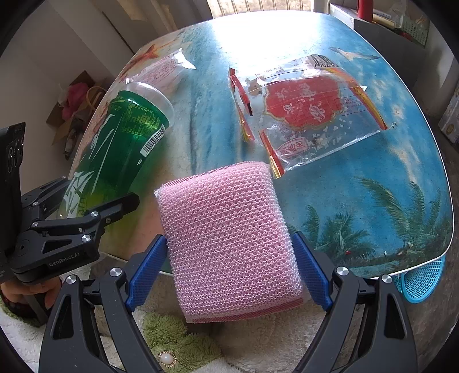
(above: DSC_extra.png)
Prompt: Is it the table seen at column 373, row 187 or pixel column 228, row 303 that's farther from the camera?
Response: the table seen at column 373, row 187

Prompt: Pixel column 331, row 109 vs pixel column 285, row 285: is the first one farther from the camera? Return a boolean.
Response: true

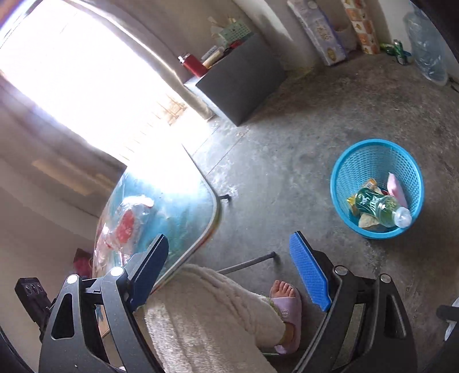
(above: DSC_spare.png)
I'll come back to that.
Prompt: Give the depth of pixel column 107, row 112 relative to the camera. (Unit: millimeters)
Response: 1112 mm

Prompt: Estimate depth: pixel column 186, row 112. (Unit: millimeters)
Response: 2017 mm

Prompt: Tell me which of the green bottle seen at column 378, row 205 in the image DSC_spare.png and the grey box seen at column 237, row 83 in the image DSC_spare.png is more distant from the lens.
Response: the grey box

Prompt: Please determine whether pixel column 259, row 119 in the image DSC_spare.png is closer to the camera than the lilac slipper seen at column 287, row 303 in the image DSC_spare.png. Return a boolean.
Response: false

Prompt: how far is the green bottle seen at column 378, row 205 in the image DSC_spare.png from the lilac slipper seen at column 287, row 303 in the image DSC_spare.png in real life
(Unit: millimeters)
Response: 375 mm

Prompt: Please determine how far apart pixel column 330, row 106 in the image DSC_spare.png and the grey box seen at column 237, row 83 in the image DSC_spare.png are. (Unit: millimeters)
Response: 555 mm

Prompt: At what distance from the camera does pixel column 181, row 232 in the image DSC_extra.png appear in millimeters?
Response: 110 mm

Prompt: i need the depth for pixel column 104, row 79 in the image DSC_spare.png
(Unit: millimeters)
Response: 914 mm

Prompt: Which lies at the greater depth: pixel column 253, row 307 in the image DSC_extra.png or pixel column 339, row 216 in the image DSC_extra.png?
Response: pixel column 339, row 216 in the image DSC_extra.png

